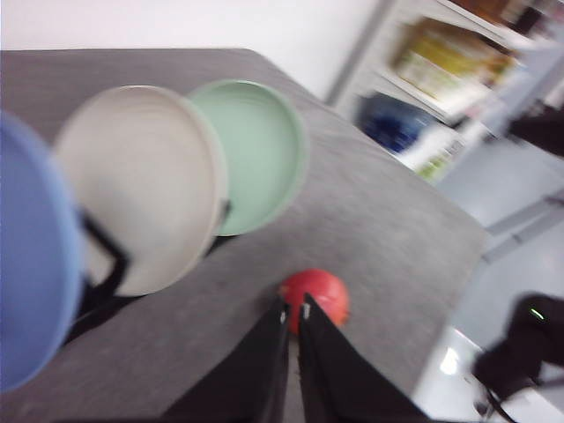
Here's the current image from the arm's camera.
> Estimate depth: the surface at 226,260.
about 0.526 m
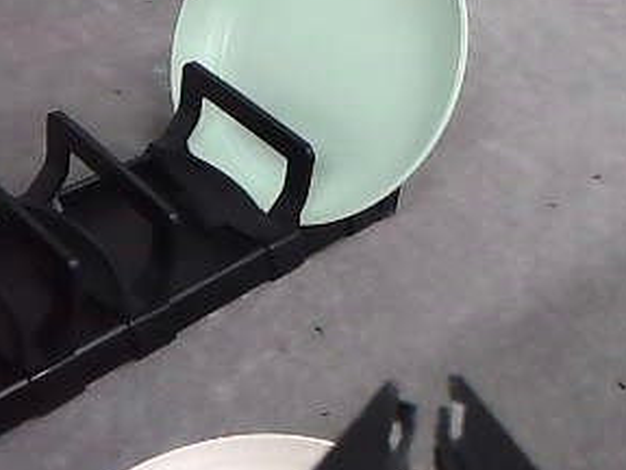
> Estimate depth: the surface at 368,218.
about 0.604 m
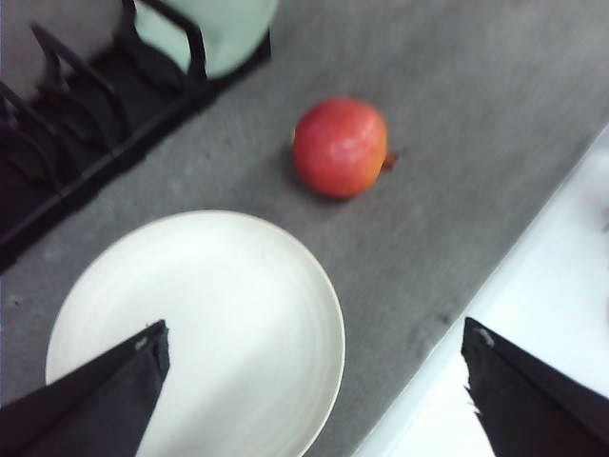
> Estimate depth: the surface at 108,394.
about 0.091 m
